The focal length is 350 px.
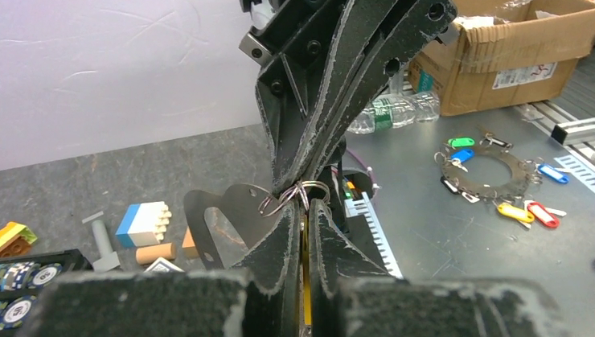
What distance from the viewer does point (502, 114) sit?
2.305 feet

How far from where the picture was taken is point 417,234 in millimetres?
497

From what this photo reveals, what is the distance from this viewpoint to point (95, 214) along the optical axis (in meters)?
0.569

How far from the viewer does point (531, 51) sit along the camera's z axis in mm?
613

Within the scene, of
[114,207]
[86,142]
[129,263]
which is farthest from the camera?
[86,142]

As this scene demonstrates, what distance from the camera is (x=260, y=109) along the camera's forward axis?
182mm

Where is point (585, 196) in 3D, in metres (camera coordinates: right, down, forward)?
(0.441, 0.043, 0.510)

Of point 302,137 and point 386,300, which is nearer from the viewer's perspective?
point 386,300

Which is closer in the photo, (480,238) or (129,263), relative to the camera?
(480,238)

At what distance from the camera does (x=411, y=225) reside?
0.511 metres

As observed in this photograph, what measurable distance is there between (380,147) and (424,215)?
181 mm

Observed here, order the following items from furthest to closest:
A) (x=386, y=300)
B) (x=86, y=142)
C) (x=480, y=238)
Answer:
(x=86, y=142), (x=480, y=238), (x=386, y=300)

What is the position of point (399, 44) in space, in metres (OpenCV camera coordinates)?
(0.048, -0.058, 0.161)

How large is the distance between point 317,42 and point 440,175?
0.475 meters

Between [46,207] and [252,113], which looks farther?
[252,113]

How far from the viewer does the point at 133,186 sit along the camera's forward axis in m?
0.667

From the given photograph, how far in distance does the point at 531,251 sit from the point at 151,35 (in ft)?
2.431

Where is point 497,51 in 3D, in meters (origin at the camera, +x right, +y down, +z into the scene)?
(0.356, -0.209, 0.600)

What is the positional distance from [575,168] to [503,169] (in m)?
0.115

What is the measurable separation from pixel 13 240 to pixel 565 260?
2.606 feet

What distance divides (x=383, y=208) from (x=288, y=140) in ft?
1.360

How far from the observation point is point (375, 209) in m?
0.545

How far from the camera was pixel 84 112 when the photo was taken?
2.477ft
